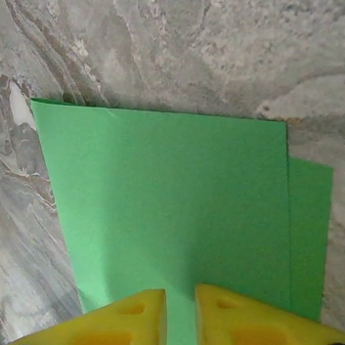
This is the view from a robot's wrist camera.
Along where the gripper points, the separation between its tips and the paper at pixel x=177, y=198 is 0.006 m.
